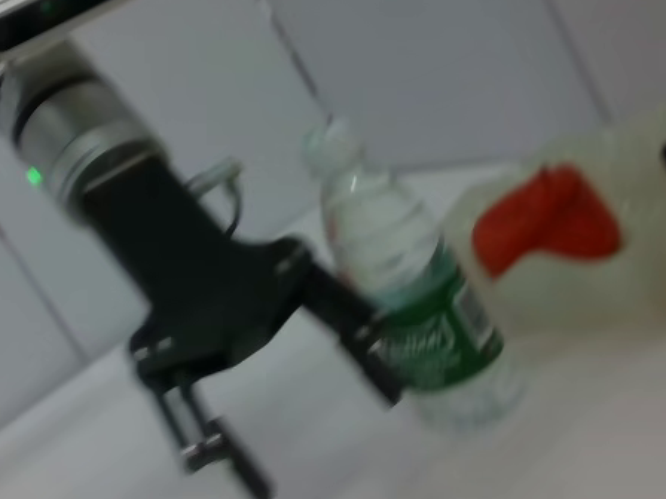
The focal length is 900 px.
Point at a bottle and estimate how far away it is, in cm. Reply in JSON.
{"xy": [442, 346], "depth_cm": 46.8}
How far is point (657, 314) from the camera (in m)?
0.492
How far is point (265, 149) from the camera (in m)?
1.094
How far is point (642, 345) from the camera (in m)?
0.472
